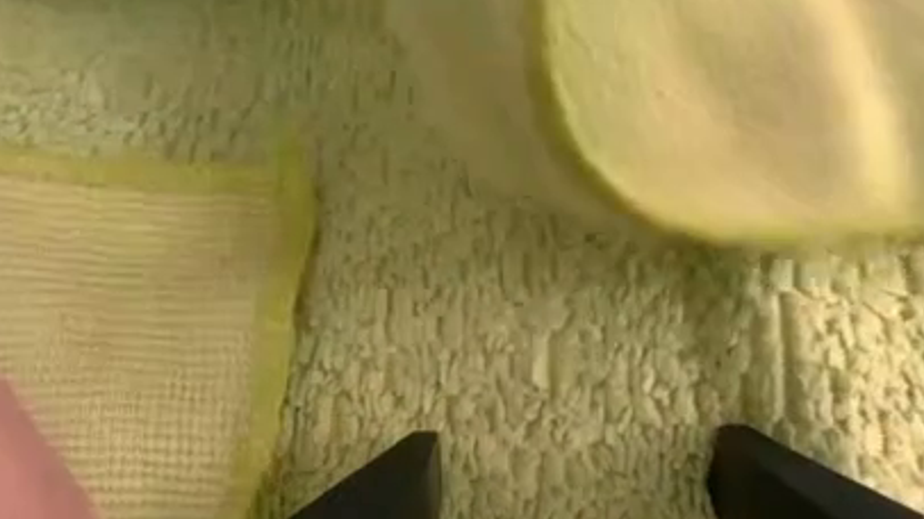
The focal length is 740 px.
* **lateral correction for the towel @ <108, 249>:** Left.
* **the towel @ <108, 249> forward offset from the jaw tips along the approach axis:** 0.02 meters.
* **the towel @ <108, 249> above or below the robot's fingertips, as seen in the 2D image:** Above.
